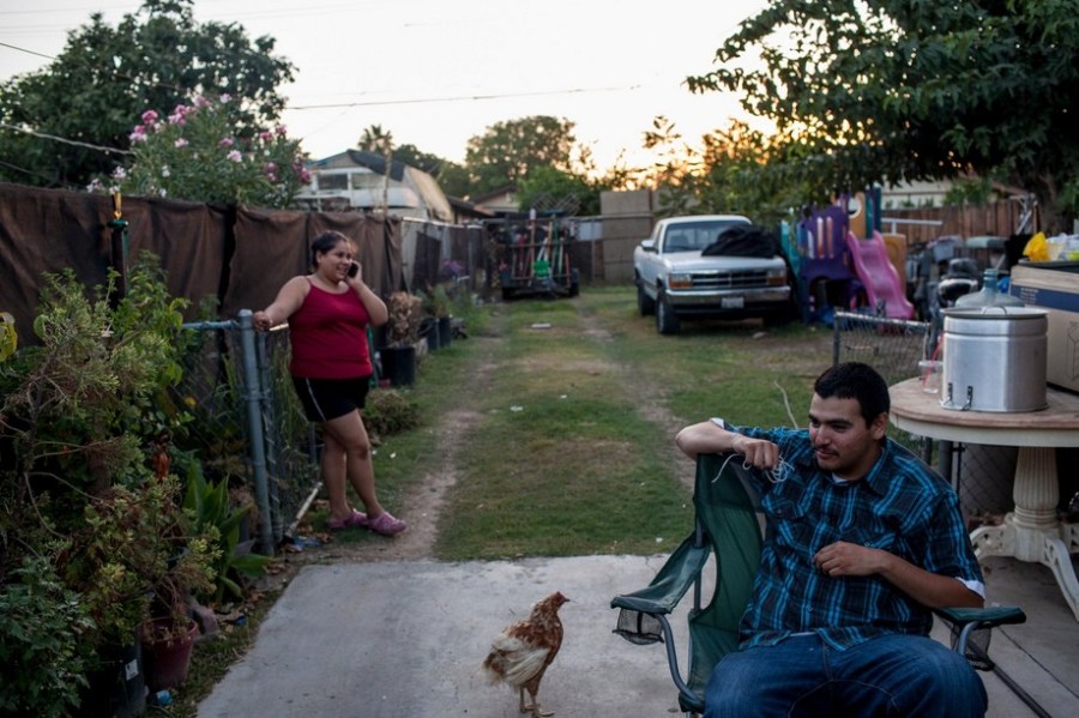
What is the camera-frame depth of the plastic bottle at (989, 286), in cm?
496.5
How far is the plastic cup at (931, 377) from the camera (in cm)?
528.1
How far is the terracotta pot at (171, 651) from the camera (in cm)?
415.6
